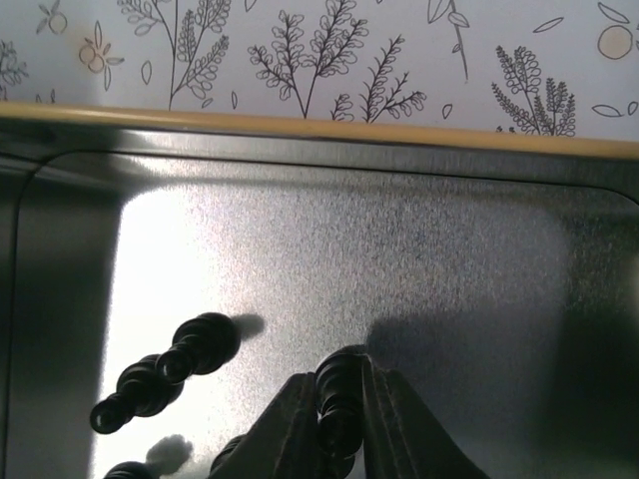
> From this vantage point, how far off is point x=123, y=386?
114 mm
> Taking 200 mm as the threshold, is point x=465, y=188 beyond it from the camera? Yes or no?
no
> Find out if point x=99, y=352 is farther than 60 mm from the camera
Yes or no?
yes
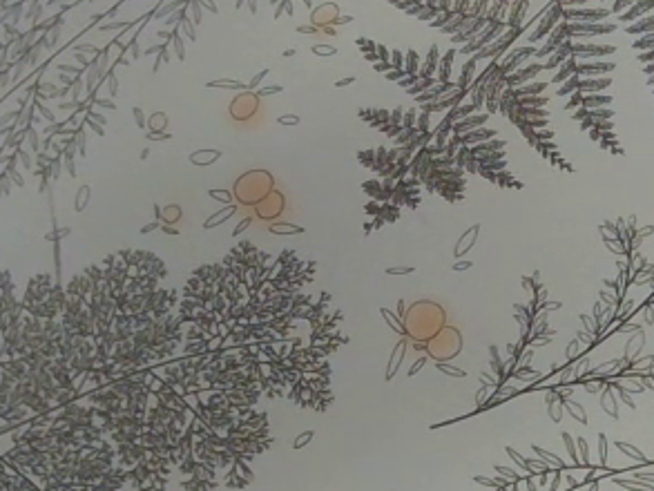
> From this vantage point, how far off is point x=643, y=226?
223 mm
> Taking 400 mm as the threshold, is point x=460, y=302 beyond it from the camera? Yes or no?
no
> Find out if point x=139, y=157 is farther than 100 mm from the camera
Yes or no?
yes
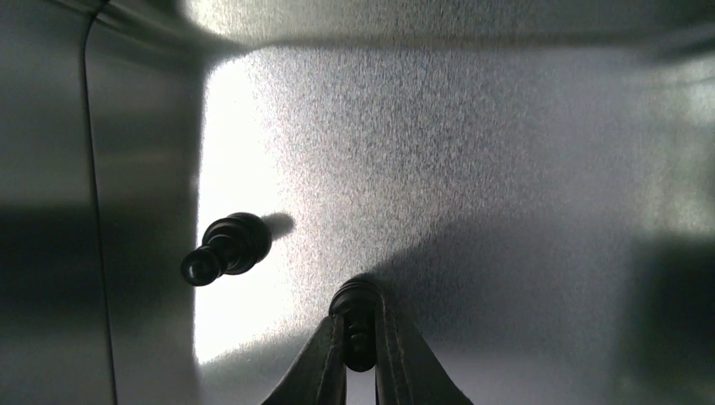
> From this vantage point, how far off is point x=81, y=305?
103 mm
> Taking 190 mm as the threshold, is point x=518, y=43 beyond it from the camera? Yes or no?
no
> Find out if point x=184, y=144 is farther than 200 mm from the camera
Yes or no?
no
